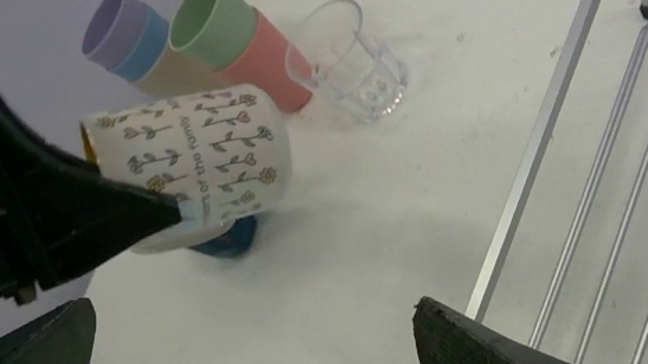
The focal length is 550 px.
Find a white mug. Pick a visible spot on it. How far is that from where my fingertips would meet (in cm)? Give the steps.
Where the fingertips would meet: at (250, 296), depth ≈ 14.9 cm
White mug: at (212, 149), depth ≈ 31.8 cm
Forward = object depth - fingertip depth = 31.8 - 14.9 = 16.9 cm
Right of the fingertips ≈ -2.4 cm
Down from the fingertips ≈ -6.5 cm
Straight-line distance = √(forward² + right² + down²) = √(16.9² + (-2.4)² + (-6.5)²) = 18.3 cm
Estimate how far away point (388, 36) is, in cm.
54.5
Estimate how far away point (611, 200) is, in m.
0.348
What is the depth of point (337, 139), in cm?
54.3
